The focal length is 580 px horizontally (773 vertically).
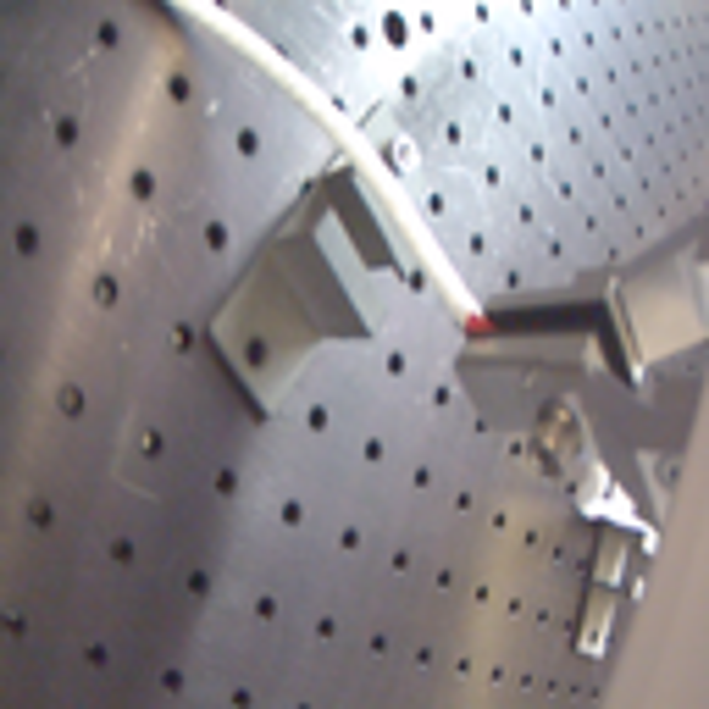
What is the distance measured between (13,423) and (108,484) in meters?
0.029

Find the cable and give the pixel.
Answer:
[335, 135]

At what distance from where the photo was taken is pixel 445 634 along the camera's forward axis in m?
0.226

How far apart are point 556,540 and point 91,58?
0.818 feet

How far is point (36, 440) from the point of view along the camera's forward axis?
136 millimetres

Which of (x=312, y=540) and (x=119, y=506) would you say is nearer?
(x=119, y=506)

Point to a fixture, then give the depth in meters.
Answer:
(312,285), 0.168 meters

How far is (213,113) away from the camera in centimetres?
16.3

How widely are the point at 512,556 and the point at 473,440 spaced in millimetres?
51

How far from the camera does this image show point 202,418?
6.48 inches

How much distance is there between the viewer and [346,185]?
16.8cm

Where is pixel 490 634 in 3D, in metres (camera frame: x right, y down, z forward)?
(0.058, 0.092, 0.243)

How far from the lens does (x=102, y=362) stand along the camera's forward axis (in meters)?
0.147

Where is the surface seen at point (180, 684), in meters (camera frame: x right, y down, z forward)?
(-0.055, 0.075, 0.163)

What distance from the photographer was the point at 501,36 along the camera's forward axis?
0.239 meters

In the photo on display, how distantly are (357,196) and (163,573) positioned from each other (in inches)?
3.93

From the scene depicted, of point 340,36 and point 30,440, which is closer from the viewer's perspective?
point 30,440

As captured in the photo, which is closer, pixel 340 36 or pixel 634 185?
pixel 340 36

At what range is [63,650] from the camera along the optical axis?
0.461 feet
